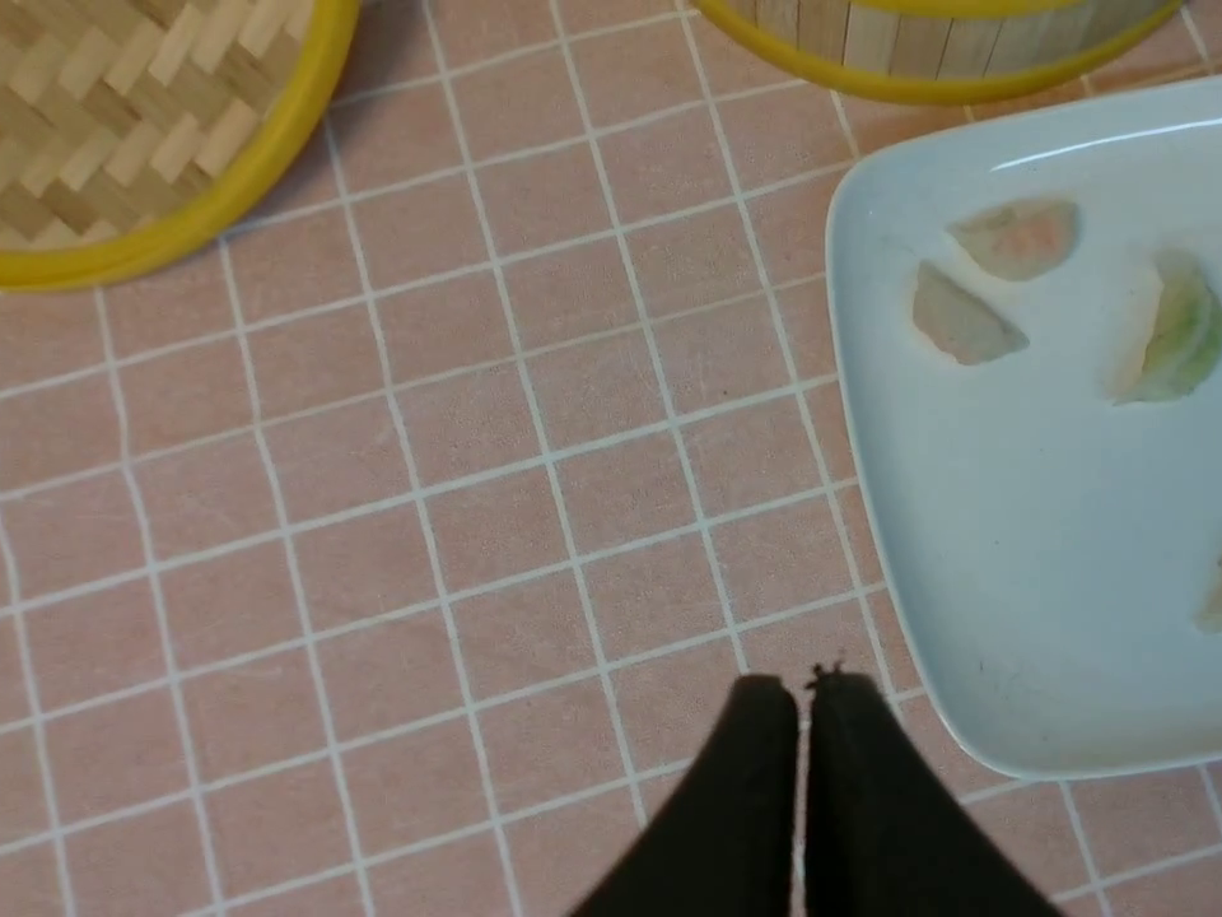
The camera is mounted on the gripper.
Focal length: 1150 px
Prompt: How long is the small whitish dumpling @ (970,333), measured along its longest visible side (cm)? Just the number.
Response: 3.9

Prompt: 4.4 centimeters wide hole, the small whitish dumpling @ (970,333) pass or not
Answer yes or no.
Response: yes

Prompt: Guess how far the small whitish dumpling @ (970,333) is from the lens. Use cm. Just the number.
Response: 41.9

